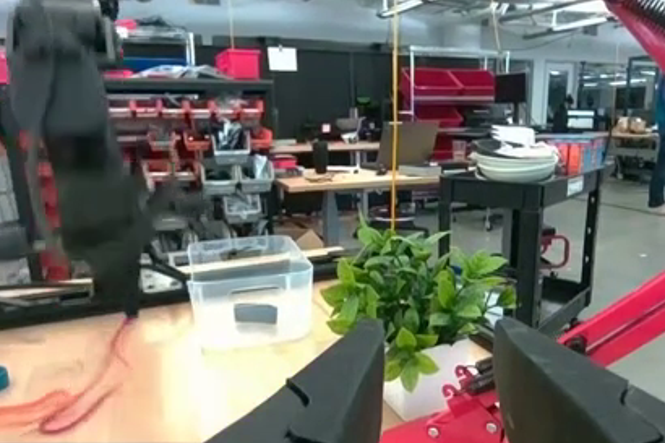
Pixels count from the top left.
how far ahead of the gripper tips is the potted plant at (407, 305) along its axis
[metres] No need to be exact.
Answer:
The remaining forward travel before the fingers are even with the potted plant at (407, 305) is 0.26 metres.
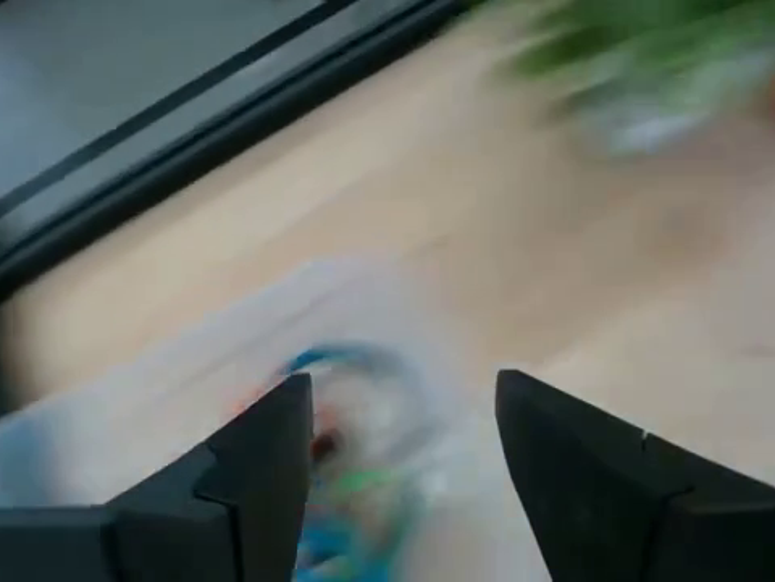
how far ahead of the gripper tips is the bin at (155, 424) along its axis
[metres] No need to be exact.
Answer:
The remaining forward travel before the fingers are even with the bin at (155, 424) is 0.14 metres.
